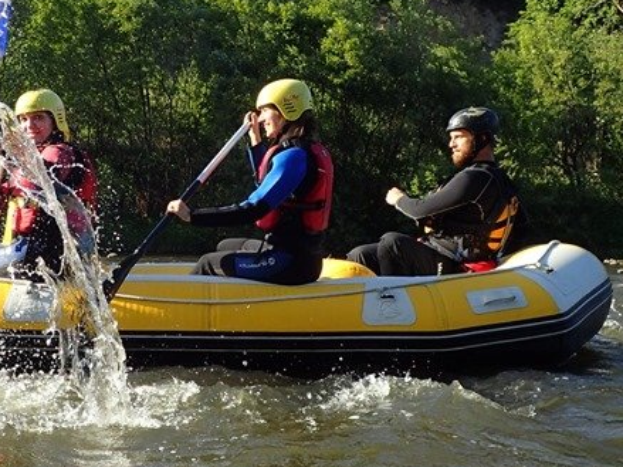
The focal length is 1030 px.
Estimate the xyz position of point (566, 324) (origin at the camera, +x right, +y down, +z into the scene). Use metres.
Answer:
(1.51, 0.54, 6.38)

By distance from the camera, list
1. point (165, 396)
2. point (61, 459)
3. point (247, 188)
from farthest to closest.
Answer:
point (247, 188) → point (165, 396) → point (61, 459)

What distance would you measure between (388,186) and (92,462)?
14.9m

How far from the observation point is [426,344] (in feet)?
19.9

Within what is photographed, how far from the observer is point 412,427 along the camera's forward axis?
504 cm

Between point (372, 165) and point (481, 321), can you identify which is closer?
point (481, 321)

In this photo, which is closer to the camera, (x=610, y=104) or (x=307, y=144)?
(x=307, y=144)

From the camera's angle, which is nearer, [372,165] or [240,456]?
[240,456]

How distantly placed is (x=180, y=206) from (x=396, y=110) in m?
13.8

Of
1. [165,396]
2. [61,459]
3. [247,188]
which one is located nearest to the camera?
[61,459]

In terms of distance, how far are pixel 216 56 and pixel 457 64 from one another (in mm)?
4522

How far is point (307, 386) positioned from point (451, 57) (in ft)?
46.7

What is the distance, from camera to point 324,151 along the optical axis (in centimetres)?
607

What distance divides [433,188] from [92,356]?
1328 centimetres

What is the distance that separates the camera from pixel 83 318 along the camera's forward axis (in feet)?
19.0

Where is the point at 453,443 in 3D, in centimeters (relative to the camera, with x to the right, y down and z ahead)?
(64, 95, 482)

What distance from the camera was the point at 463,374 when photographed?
6261 mm

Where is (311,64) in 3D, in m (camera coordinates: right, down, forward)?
(-0.01, -3.04, 18.54)

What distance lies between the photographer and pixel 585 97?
777 inches

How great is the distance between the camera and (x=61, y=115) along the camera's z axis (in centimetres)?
634

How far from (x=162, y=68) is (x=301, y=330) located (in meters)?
13.0

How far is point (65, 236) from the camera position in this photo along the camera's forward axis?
5.78 metres

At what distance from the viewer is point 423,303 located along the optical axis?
6103mm
